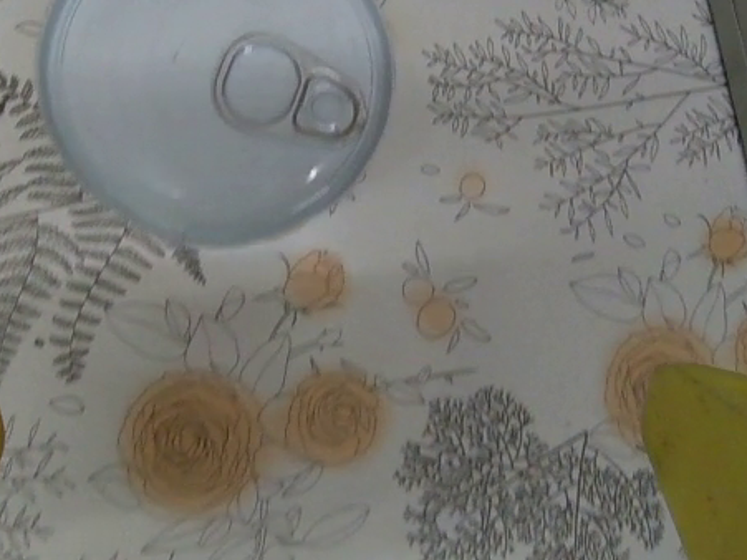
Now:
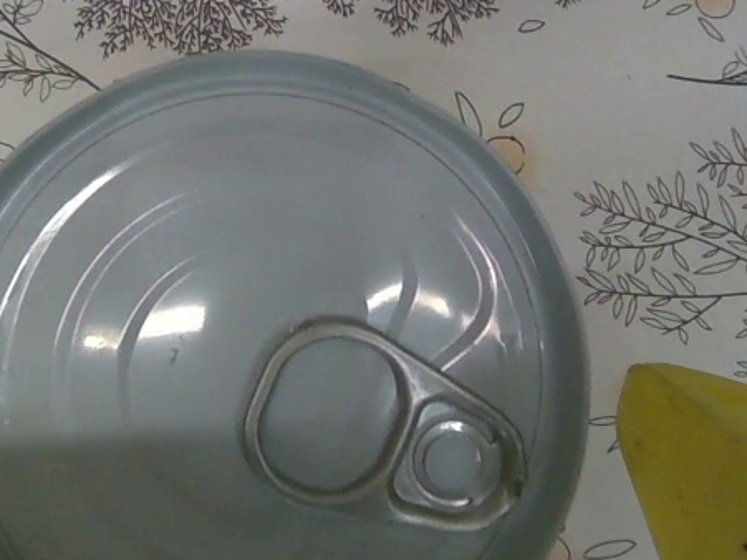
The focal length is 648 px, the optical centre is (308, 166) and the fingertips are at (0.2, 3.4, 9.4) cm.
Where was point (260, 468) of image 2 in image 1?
[223, 110]
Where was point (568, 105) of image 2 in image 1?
out of view
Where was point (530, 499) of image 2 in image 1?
[368, 134]
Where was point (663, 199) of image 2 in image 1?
[480, 55]
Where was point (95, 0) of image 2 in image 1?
out of view
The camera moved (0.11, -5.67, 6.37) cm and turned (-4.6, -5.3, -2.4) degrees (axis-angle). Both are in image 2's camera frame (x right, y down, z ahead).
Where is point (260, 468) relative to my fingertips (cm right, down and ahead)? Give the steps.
Match in image 1: (223, 110)
Lens distortion: small
Corrected for the turn = (223, 110) rotated by (4.6, 5.3, 2.4) degrees = (286, 55)
Disparity in y = 55 - 468 = -413 px
Pixels from centre = 55 - 166 = -111 px
Depth = (focal length * move down - pixels from centre * move ahead) / disparity = (648 * (-5.67) - (-111) * 6.37) / (-413) = (-3674.16 - (-707.07)) / (-413) = -2967.09 / (-413) = 7.2 cm
Right of the camera = (x - centre x) * depth / focal length = (260 - 308) * 7.2 / 648 = -0.5 cm
Down from the camera = (y - centre y) * depth / focal length = (468 - 166) * 7.2 / 648 = 3.4 cm
From the fingertips = (right, down, depth) - fingertips = (-0.5, 3.4, 7.2) - (0.2, 3.4, 9.4) = (-0.7, 0.0, -2.2) cm
Would closing now pinch that exact spot? maybe
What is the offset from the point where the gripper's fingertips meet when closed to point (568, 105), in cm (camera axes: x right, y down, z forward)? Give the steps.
Match in image 1: out of view, so can't triangulate
Depth by eye ~ 13.7 cm
Right of the camera = (x - centre x) * depth / focal length = (568 - 308) * 13.7 / 648 = 5.5 cm
Down from the camera = (y - centre y) * depth / focal length = (105 - 166) * 13.7 / 648 = -1.3 cm
From the fingertips = (right, down, depth) - fingertips = (5.5, -1.3, 13.7) - (0.2, 3.4, 9.4) = (5.3, -4.7, 4.3) cm
Would closing now pinch that exact spot? no
